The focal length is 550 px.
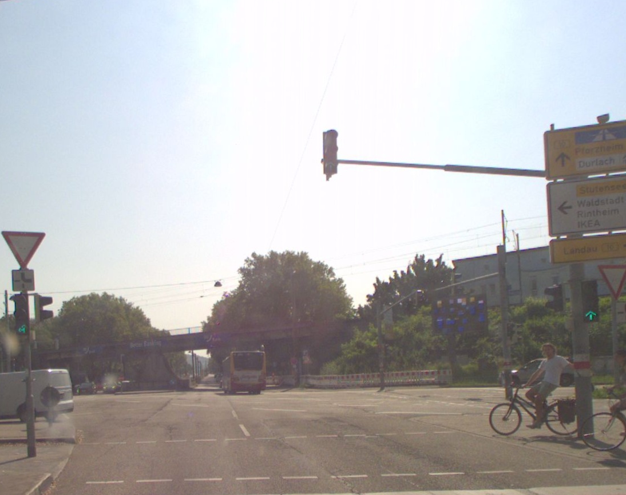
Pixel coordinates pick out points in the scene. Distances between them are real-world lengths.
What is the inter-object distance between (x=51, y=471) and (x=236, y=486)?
11.1 ft

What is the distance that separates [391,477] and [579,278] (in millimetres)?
72648

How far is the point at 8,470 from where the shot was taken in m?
7.97

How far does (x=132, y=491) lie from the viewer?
259 inches

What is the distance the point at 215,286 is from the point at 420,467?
32138mm

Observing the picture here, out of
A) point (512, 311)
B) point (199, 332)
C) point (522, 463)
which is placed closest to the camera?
point (522, 463)

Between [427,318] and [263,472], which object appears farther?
[427,318]

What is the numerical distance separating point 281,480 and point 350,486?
98 cm

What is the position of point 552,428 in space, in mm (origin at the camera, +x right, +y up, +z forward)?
(4907, -3785, 12295)

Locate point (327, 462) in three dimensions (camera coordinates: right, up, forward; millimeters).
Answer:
(249, -3495, 8991)

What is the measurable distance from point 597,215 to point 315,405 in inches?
560

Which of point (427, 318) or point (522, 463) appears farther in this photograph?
point (427, 318)

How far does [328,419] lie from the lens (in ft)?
56.0

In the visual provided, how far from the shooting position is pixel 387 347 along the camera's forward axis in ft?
138

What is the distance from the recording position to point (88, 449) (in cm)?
1061

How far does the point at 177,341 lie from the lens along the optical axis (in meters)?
66.7

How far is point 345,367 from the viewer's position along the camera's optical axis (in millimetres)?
48562

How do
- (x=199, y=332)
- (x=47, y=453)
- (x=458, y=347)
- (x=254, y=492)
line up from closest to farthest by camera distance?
(x=254, y=492) < (x=47, y=453) < (x=458, y=347) < (x=199, y=332)

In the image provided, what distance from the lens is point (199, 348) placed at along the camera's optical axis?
72130 millimetres

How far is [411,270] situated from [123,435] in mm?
66929

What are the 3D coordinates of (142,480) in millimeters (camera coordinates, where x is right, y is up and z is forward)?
(-2373, -3189, 7110)

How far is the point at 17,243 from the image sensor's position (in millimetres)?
10207
